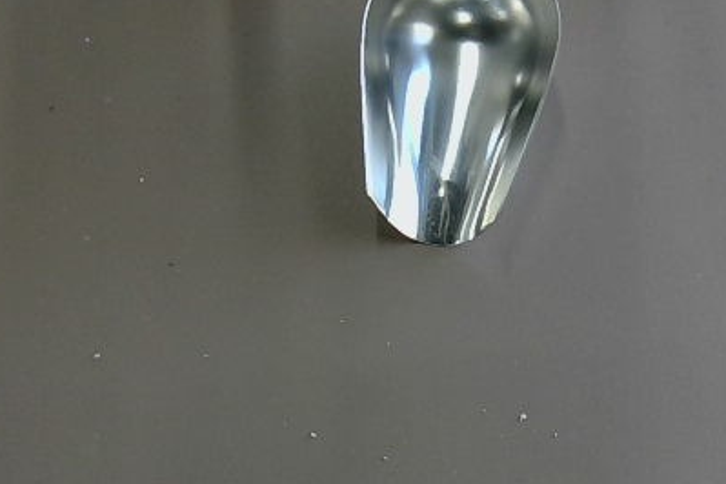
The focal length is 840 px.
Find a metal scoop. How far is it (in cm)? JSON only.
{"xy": [452, 82], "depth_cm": 42.4}
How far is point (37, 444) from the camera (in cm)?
41.3
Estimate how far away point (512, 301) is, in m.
0.42
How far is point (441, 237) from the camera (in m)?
0.42
